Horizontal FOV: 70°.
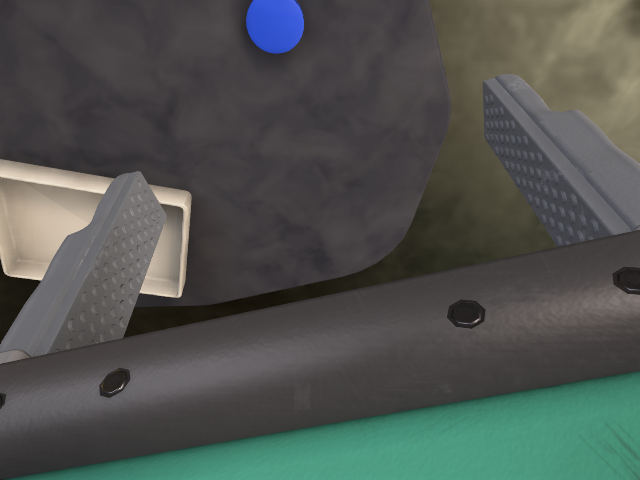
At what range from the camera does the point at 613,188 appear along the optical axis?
0.09 m

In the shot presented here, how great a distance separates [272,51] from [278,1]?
0.120 ft

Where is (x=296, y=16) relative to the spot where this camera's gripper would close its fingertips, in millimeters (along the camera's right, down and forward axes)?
(-15, -141, 196)

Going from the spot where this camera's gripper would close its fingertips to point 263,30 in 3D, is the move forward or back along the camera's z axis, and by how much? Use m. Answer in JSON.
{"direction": "forward", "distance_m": 0.201}

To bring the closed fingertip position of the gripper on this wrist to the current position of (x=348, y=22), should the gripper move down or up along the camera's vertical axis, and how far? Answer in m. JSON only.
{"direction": "up", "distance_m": 0.142}

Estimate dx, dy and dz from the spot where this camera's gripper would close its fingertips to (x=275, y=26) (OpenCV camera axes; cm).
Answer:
(-3.1, -13.5, 20.0)

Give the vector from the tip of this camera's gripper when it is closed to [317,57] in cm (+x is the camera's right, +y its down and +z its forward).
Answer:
(0.1, -12.1, 22.4)

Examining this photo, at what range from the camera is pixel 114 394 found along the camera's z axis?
0.212 ft

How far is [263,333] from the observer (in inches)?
2.60

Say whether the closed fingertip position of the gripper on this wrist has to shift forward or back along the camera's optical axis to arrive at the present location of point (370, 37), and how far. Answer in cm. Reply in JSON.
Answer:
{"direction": "forward", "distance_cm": 21.6}

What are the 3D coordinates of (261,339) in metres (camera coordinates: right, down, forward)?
(-0.008, 0.014, 0.065)

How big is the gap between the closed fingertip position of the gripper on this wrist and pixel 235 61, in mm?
261

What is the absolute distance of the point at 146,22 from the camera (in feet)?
1.16

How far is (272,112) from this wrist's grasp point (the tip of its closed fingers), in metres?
0.27

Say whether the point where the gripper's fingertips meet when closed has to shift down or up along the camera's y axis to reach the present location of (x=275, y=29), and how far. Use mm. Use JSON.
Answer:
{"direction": "up", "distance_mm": 133}

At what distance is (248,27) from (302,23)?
0.136ft

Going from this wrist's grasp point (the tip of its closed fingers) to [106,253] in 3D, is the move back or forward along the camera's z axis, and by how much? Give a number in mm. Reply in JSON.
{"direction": "back", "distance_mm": 28}

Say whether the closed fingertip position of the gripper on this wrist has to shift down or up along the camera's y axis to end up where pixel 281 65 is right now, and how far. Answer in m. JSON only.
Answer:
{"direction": "up", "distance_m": 0.116}

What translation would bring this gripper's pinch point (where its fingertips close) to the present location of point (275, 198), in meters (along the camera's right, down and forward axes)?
(-0.042, -0.014, 0.311)

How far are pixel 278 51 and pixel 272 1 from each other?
0.04 metres
